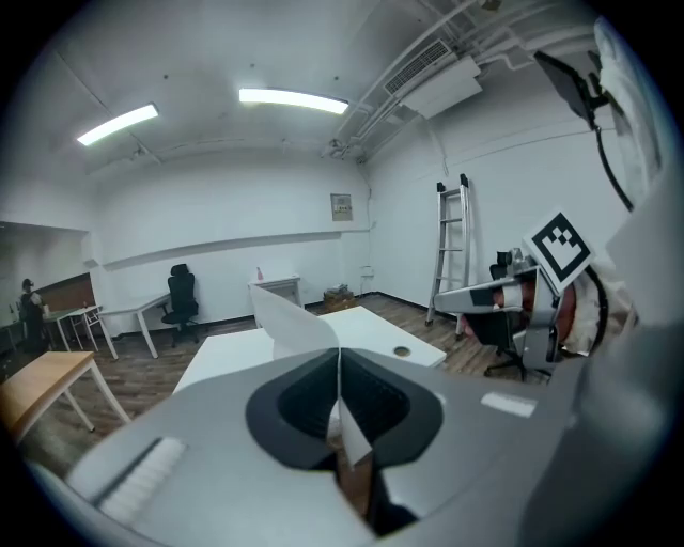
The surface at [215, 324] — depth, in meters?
roughly 2.231 m

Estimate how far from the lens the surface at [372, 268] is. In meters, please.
roughly 3.203 m

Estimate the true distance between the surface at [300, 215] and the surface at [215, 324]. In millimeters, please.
roughly 2324 mm

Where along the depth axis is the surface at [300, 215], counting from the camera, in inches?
roughly 100.5 in

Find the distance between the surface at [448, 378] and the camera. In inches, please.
roughly 2.7 in

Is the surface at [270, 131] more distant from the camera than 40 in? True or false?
true

